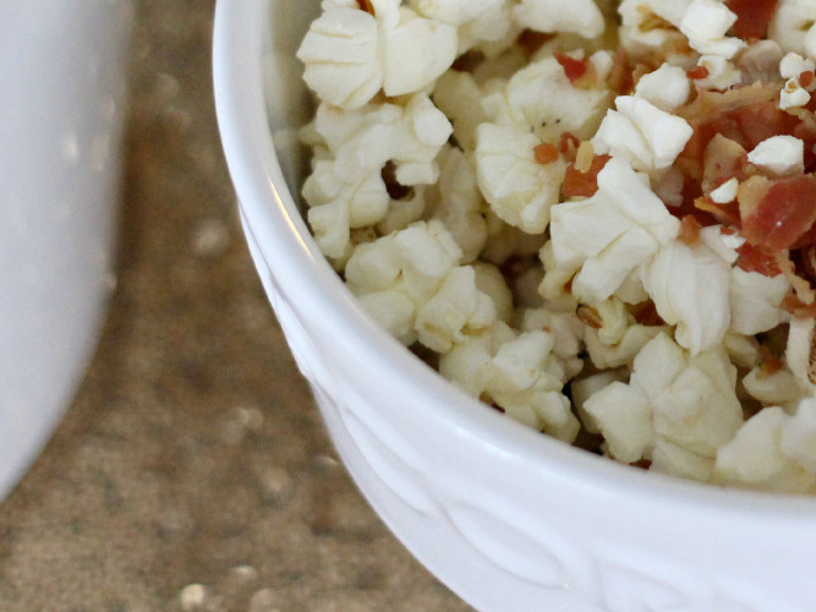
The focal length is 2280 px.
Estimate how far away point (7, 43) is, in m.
0.305
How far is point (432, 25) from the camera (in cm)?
33.7
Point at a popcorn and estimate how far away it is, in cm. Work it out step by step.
Position in the image: (372, 41)
Edge pixels: (304, 38), (456, 42)
Apparent span = sqrt((456 - 304)^2 + (42 - 38)^2) = 152 px
Physical span: about 2.2 cm
Distance from the camera = focal length * physical span / apparent span = 2280 * 2.2 / 152 = 33.0 cm
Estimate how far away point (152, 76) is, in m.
0.421
